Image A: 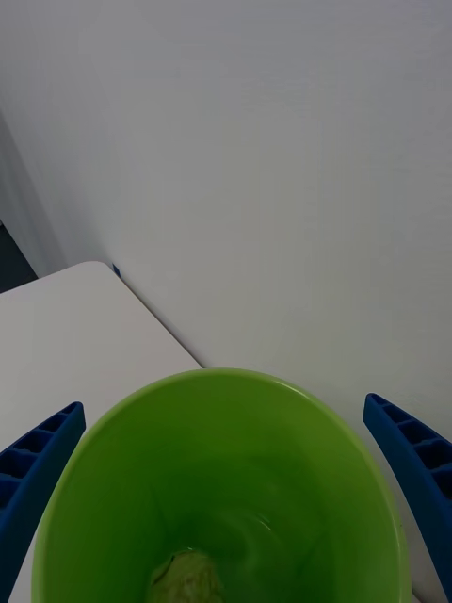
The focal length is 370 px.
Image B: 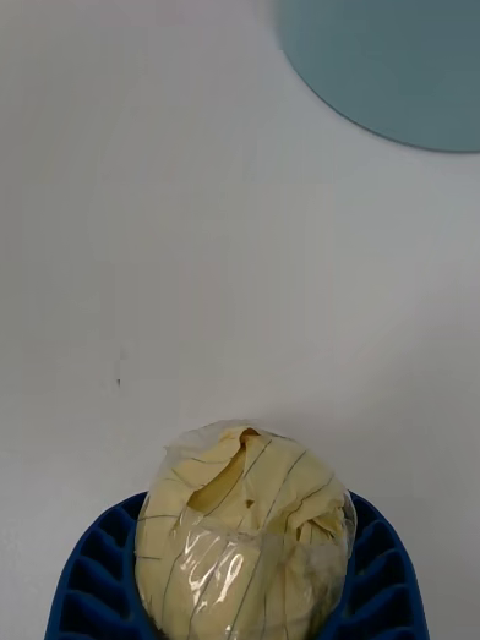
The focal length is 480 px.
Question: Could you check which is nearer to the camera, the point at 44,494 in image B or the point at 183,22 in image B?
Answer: point at 44,494 in image B

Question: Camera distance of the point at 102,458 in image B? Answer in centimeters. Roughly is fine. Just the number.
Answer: 16

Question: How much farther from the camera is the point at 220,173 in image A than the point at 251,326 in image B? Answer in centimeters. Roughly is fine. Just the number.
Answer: 14

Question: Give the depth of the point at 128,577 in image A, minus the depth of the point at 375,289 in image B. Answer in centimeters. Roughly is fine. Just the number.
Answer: 5

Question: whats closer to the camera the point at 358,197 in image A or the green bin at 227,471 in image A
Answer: point at 358,197 in image A

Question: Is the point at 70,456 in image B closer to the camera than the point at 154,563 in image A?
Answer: yes

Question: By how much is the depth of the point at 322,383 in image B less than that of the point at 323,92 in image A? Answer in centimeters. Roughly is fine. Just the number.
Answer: 4

